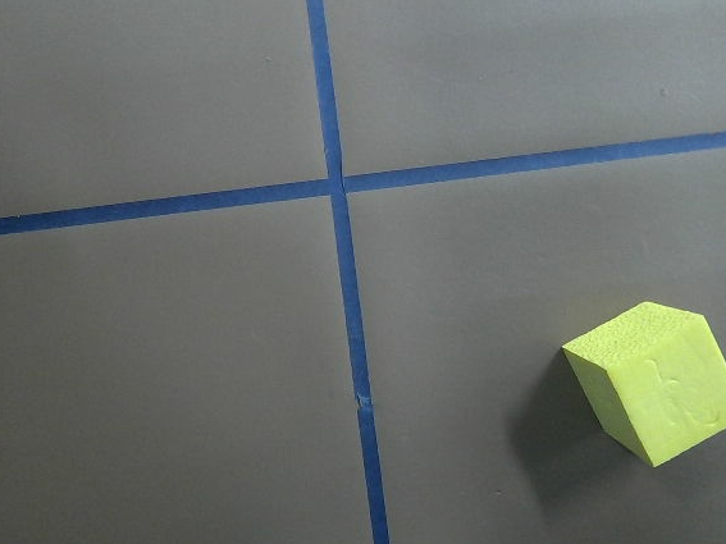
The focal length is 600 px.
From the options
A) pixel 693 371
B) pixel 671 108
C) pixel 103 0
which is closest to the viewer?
pixel 693 371

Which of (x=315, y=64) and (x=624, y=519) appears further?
(x=624, y=519)

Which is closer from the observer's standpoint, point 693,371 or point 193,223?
point 693,371

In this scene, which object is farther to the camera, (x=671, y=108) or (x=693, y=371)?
(x=671, y=108)

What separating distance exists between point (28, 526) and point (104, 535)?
0.046 meters

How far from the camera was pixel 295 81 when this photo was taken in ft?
1.153

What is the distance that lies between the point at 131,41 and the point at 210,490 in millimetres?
273

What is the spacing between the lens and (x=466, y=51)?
0.356 meters

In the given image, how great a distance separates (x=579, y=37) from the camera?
35.9 cm

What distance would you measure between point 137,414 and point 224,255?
11.0 cm

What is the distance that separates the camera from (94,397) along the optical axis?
1.175 feet

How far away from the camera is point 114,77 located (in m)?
0.345

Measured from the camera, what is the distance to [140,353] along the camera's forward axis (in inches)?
14.10

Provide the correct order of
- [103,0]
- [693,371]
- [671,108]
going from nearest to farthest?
[693,371] < [103,0] < [671,108]

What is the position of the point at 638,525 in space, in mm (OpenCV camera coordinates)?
(176, 163, 384)

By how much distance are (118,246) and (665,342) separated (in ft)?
1.019

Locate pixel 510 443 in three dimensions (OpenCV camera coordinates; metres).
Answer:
(0.092, 0.108, 0.376)

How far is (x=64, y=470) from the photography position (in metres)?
0.360

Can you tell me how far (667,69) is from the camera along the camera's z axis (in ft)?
1.193

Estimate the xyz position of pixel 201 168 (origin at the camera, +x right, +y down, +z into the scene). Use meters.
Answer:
(-0.096, -0.062, 0.352)

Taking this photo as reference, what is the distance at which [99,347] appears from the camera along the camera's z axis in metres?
0.356

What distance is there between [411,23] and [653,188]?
179 millimetres

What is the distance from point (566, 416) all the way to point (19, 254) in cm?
34.7
